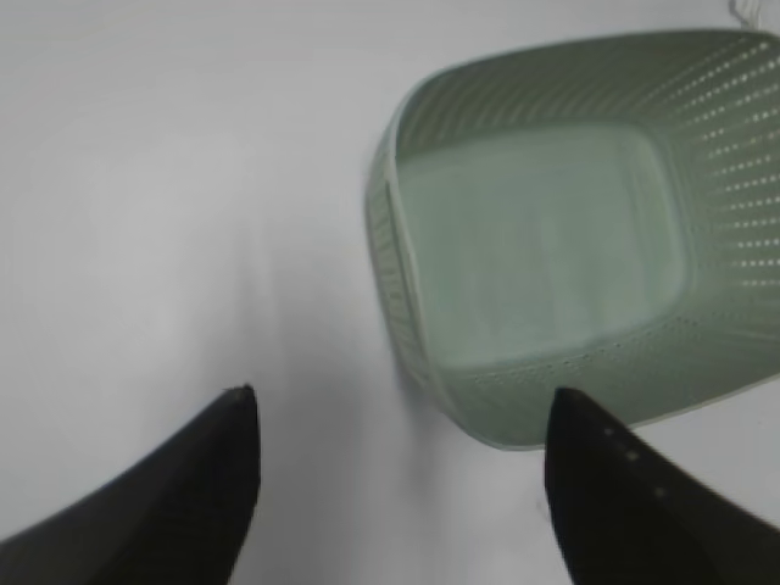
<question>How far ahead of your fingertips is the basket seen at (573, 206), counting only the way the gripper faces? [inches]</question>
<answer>Approximately 8.2 in</answer>
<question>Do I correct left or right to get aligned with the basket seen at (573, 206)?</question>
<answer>Right</answer>
